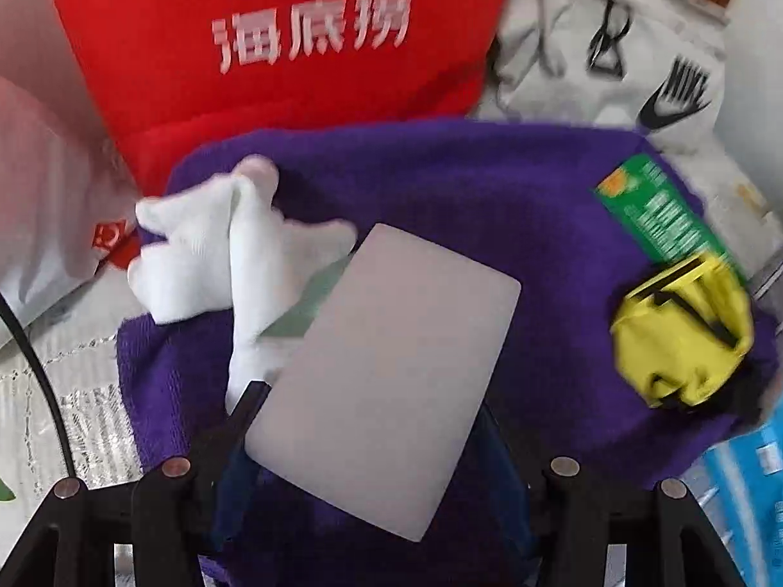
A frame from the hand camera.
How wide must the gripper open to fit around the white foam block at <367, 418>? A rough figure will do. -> 5 centimeters or so.
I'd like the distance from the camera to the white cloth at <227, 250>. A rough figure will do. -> Its depth is about 12 centimeters.
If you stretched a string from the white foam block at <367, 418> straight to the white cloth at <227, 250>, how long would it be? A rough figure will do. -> roughly 7 centimeters
